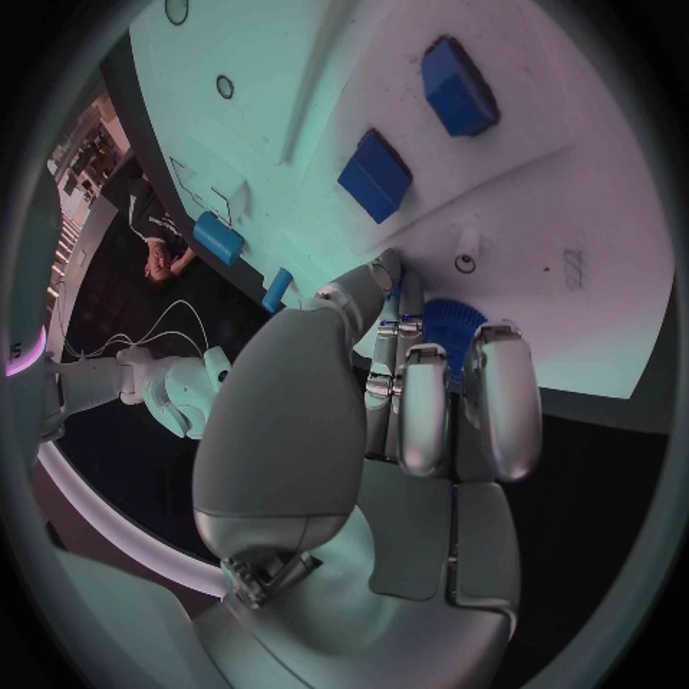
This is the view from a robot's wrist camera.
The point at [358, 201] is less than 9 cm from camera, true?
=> Yes.
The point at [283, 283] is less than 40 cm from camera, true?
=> Yes.
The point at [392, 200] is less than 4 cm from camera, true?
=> No.
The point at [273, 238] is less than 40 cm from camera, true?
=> Yes.
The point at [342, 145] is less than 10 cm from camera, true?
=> Yes.
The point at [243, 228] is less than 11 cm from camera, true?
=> No.
